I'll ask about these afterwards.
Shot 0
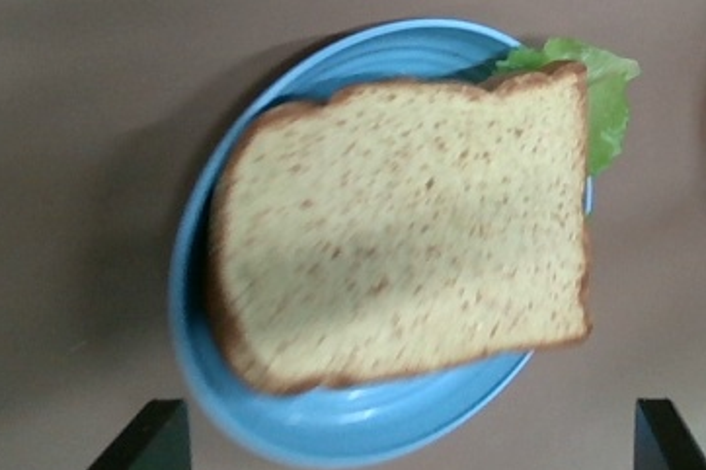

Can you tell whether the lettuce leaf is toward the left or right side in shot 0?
right

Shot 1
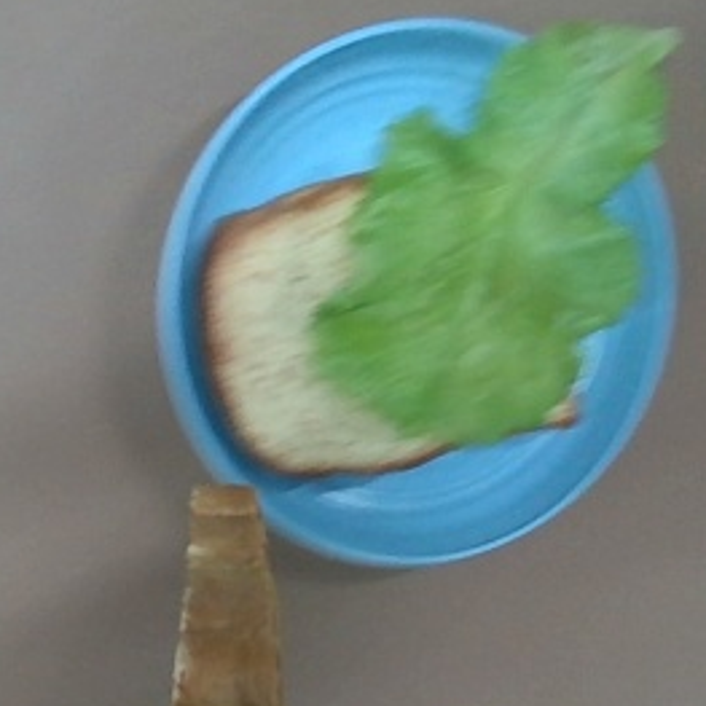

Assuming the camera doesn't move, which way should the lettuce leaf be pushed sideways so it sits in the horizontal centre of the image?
left

